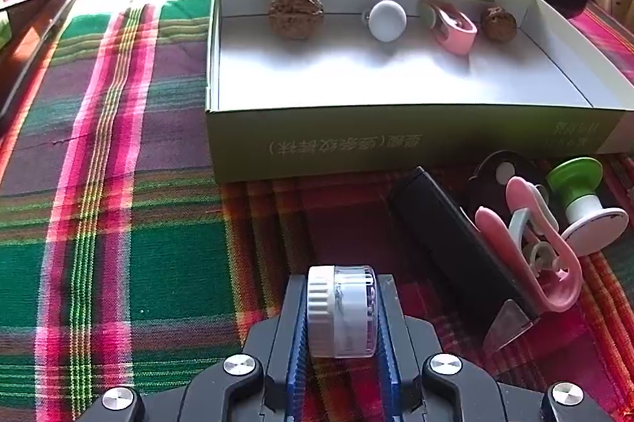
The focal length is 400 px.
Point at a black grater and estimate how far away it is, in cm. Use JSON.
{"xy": [459, 248], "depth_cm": 11.9}
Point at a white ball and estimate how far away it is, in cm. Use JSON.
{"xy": [387, 19], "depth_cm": 22.4}
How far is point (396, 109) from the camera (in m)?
0.140
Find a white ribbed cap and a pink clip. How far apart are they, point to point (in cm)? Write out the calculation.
White ribbed cap: at (341, 311), depth ~ 10.0 cm
Pink clip: at (450, 26), depth ~ 23.2 cm
Offset in the image plane ~ 15.1 cm
Depth offset = 23.2 - 10.0 = 13.2 cm
Total distance = sqrt(offset in the image plane**2 + depth offset**2) = sqrt(15.1**2 + 13.2**2) = 20.1 cm
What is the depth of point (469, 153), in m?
0.170
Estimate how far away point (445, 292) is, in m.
0.136
